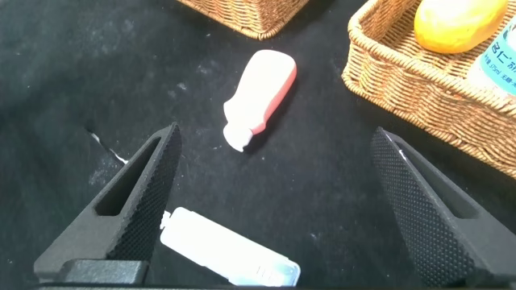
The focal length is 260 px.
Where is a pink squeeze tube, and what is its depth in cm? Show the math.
Location: (269, 72)
Opposite edges: (229, 143), (281, 53)
Apparent size = sqrt((281 - 229)^2 + (143 - 53)^2) = 104 px
Physical size ≈ 11.4 cm
Distance from the camera = focal length * physical size / apparent size = 260 * 11.4 / 104 = 28.5 cm
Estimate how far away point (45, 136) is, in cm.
34.0
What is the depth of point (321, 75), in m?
0.29
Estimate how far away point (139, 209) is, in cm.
8.5
